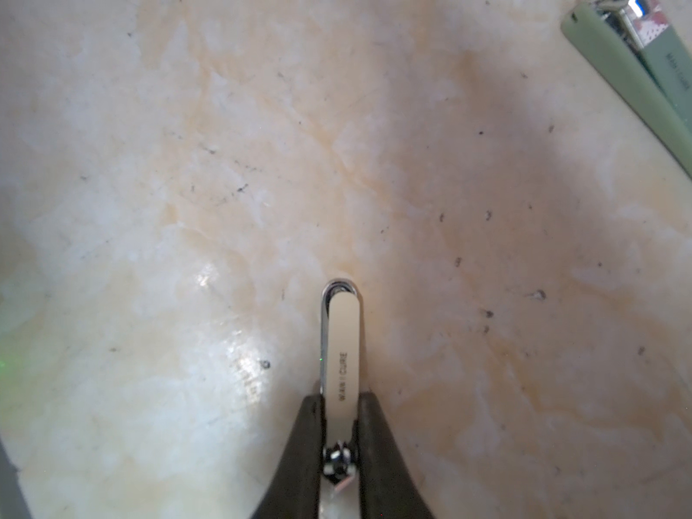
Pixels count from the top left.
Input: Give me the direct distance from point (x=423, y=394) to the table at pixel (x=188, y=179). A rough figure will do. Use a full sentence.
Output: The real-world distance between point (x=423, y=394) and the table at pixel (x=188, y=179) is approximately 108 millimeters.
Input: Estimate the distance that separates point (x=648, y=26) and the silver clipper at pixel (x=339, y=354). A rough figure will do. Use a full sentence.
Output: The 3D distance between point (x=648, y=26) and the silver clipper at pixel (x=339, y=354) comes to 145 millimeters.
Input: How far away does the table at pixel (x=188, y=179) sit from the point where this was shot? A rough figure will do. Use a full sentence.
Output: The table at pixel (x=188, y=179) lies at roughly 101 millimeters from the camera.
Input: Any idea how far point (x=296, y=206) is from point (x=174, y=321)? A rough figure will do. Tell me briefly.
Output: Point (x=296, y=206) and point (x=174, y=321) are 56 millimeters apart.
Input: How far from the camera would you say the silver clipper at pixel (x=339, y=354) is? A rough figure will do. Use a full sentence.
Output: The photo places the silver clipper at pixel (x=339, y=354) at a depth of 93 millimeters.
